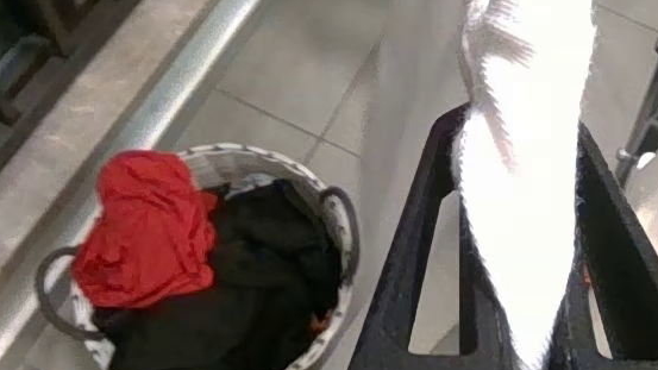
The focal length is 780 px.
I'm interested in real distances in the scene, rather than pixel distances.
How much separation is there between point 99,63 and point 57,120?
11.3 cm

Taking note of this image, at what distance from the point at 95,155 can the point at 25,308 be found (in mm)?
254

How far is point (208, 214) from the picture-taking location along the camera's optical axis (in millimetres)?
1101

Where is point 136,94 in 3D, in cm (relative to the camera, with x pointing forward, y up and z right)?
(123.2, 14.0, -28.9)

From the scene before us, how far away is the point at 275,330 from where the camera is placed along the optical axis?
1.039 m

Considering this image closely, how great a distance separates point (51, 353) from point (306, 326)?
0.489 metres

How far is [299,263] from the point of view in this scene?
107.2 centimetres

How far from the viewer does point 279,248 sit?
1.067 meters

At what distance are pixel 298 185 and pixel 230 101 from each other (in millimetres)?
522

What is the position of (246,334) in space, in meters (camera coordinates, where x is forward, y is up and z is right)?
(1.022, -0.192, -0.100)

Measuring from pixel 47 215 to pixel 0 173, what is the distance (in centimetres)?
9.2

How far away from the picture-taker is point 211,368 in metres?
1.007

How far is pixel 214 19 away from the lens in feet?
4.676

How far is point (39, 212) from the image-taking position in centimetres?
114.5

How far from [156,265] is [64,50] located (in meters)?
0.384

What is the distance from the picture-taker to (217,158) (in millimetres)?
1140

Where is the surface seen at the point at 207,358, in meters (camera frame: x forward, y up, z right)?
(1.006, -0.217, -0.147)

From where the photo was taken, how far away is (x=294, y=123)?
5.074 feet
